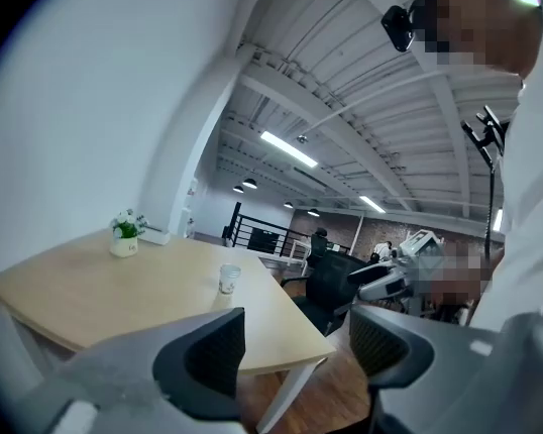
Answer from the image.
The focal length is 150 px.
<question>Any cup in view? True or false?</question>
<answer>True</answer>
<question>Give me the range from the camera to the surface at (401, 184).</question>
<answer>2.77m</answer>
